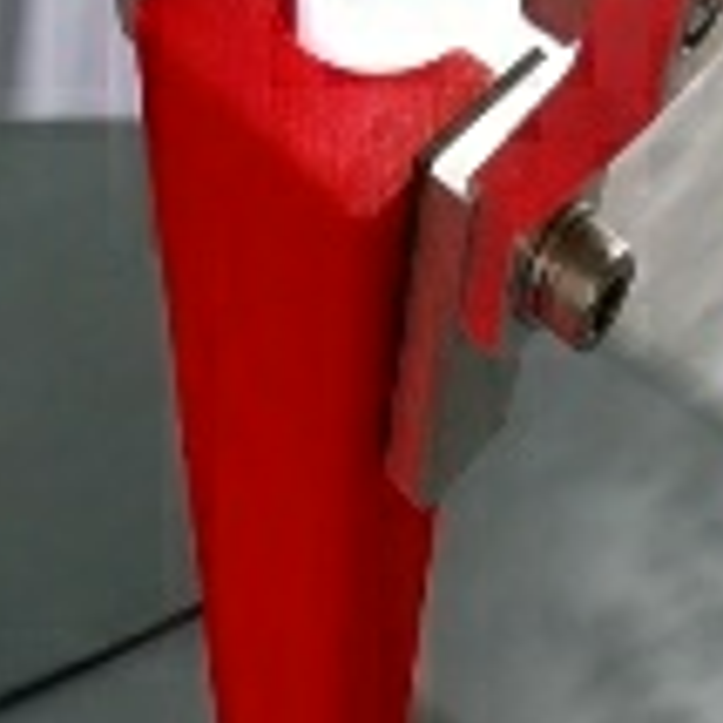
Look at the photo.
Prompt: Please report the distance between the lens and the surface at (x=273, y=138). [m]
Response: Somewhere near 0.125 m.

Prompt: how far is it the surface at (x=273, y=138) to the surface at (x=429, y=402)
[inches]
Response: Around 1.2 in.

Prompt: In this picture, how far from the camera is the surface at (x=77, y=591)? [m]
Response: I'd estimate 0.507 m.

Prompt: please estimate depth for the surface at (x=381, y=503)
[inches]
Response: Approximately 6.1 in.

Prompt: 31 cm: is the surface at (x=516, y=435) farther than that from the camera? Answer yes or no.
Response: yes

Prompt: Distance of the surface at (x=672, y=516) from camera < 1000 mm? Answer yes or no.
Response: yes

